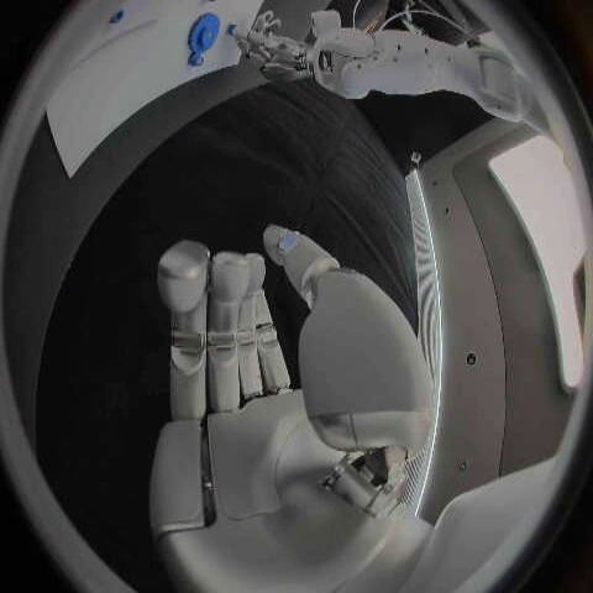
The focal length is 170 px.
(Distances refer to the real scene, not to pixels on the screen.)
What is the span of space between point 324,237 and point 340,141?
0.887m

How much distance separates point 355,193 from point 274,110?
70.1 cm

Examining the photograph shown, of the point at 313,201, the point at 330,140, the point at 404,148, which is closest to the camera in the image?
the point at 313,201

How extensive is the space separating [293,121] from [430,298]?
163.1cm

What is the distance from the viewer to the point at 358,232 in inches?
37.75

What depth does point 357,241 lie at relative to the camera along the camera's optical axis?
3.066 ft

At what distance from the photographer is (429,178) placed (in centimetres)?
160.6

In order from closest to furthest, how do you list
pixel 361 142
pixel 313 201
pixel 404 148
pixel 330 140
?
pixel 313 201 → pixel 330 140 → pixel 361 142 → pixel 404 148

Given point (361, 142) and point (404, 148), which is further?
point (404, 148)

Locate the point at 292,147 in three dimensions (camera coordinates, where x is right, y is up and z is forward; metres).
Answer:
(0.001, 0.679, 0.801)

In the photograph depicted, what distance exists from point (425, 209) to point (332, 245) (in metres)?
1.780

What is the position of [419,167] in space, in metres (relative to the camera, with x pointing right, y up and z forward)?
(1.969, 1.599, 1.815)

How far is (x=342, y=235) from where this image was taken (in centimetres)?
87.3

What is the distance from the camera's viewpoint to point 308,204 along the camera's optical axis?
0.782m

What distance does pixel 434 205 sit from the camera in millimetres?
1467

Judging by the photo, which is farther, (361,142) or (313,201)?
(361,142)

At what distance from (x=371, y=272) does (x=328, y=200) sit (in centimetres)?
43.1

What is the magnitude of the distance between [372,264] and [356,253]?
0.515ft

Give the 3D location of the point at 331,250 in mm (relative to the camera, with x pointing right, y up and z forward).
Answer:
(199, 186, 805)

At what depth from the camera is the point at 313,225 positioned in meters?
0.772

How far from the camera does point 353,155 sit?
1176 mm

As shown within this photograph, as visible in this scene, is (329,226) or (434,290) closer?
(329,226)

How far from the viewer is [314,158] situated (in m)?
0.879
